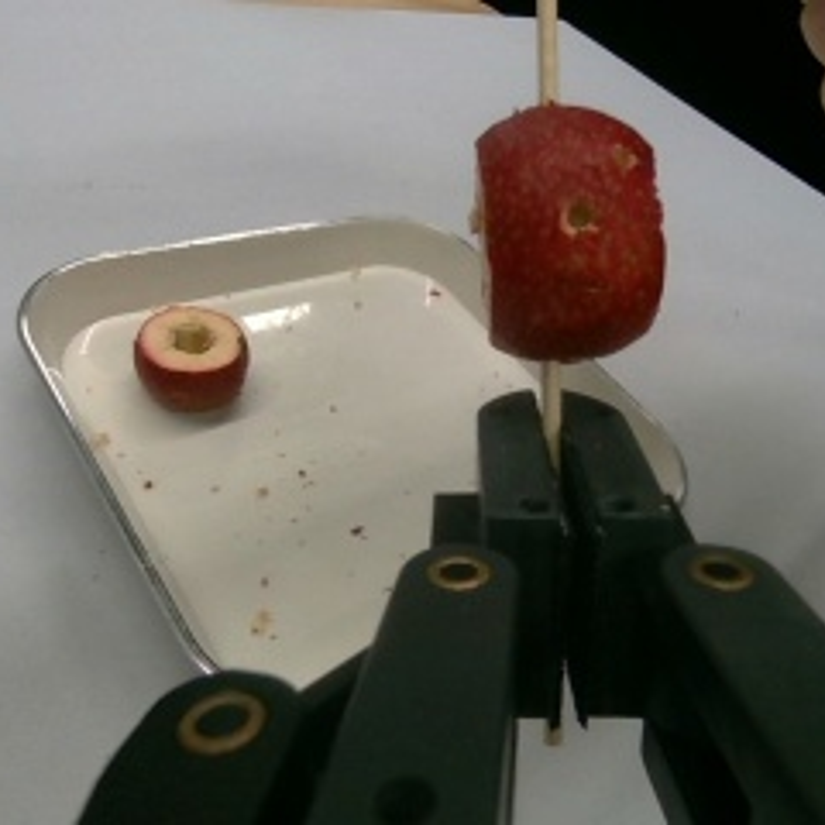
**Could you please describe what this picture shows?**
A dark gripper holds a wooden skewer with a piece of red fruit on it, while another cut red fruit with a hollow in its top sits in a white tray scattered with crumbs.

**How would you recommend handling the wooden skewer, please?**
Grip it firmly but gently and keep it upright, so that it doesn't snap or let the fruit slip.

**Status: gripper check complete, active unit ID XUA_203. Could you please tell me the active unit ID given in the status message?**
The active unit ID is XUA_203.

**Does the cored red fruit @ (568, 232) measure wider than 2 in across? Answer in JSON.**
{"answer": false}

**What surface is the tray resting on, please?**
It is resting on a plain, pale tabletop.

